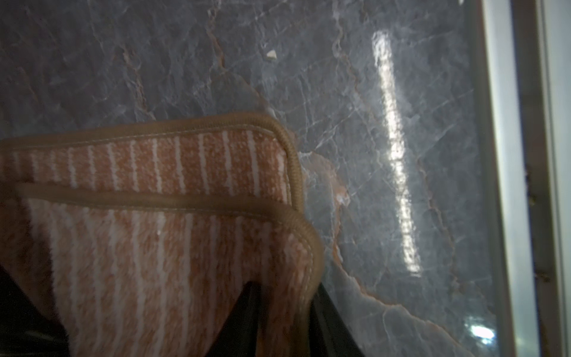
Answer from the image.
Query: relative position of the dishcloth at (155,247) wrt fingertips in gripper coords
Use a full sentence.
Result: In the tool frame, the dishcloth at (155,247) is offset from the fingertips by 0.065 m left, 0.013 m up and 0.013 m forward.
